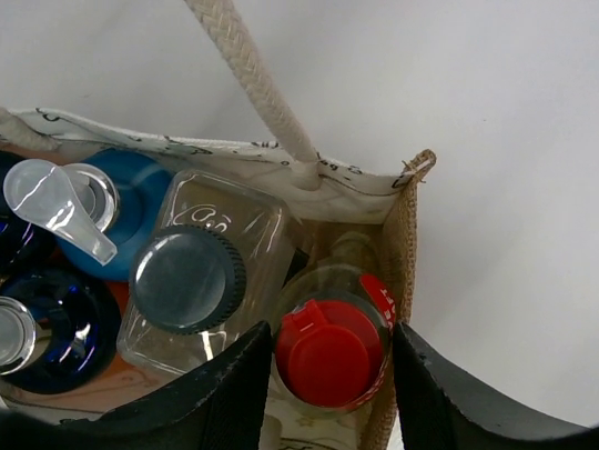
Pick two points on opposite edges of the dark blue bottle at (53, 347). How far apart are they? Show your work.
Physical size ~ 5.2 cm
Endpoints: (53, 267), (53, 393)
Apparent size = 393 - 267 = 126 px
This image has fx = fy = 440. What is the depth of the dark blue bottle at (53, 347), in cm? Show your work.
Distance = focal length * physical size / apparent size = 440 * 5.2 / 126 = 18.2 cm
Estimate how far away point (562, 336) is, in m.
0.31
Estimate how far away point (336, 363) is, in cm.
11.7
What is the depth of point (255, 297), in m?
0.15
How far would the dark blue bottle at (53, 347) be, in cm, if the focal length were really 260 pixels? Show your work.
Distance = focal length * physical size / apparent size = 260 * 5.2 / 126 = 10.7 cm
